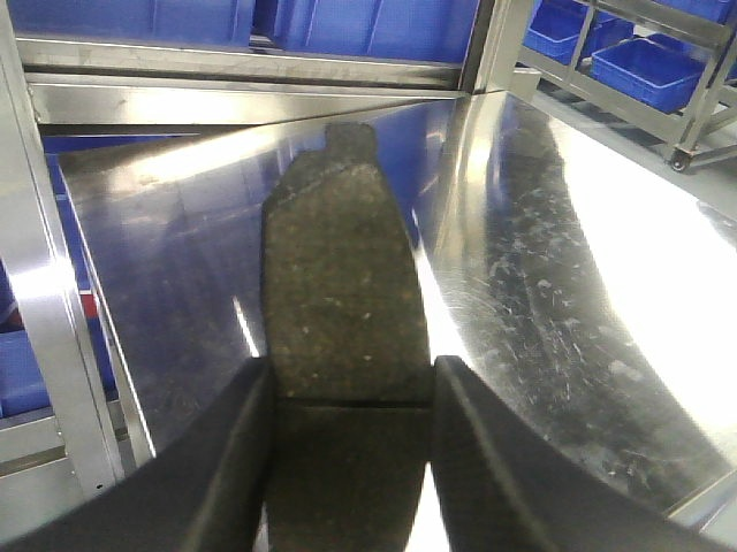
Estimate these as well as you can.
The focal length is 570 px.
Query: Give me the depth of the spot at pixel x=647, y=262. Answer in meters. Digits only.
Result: 0.530
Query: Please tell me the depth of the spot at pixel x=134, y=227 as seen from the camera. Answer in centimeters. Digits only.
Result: 48.8
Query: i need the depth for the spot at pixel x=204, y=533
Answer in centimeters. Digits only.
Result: 6.3
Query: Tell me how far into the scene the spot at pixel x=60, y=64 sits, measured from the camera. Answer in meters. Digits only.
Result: 0.565
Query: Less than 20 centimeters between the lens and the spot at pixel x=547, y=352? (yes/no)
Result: No
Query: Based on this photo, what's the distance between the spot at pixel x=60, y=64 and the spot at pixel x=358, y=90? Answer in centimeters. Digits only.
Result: 34.7
